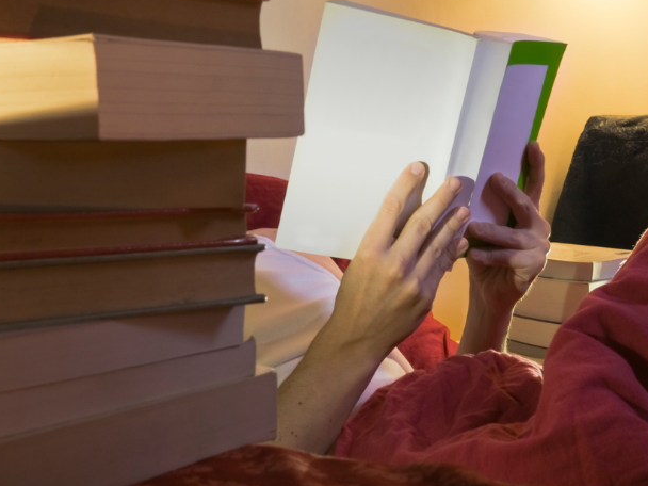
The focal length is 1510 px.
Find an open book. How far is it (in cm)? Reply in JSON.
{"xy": [408, 118], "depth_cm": 134.1}
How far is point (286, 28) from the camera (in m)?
2.191
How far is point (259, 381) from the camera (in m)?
0.998
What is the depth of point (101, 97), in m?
0.876
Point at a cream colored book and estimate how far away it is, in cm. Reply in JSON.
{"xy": [582, 261], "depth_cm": 210.5}
